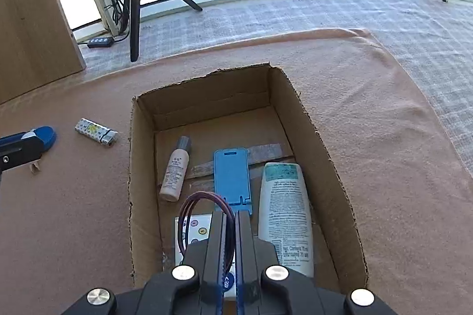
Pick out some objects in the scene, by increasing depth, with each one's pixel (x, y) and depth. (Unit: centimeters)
white lotion bottle: [285, 222]; 22.6 cm
small white bottle: [172, 182]; 27.4 cm

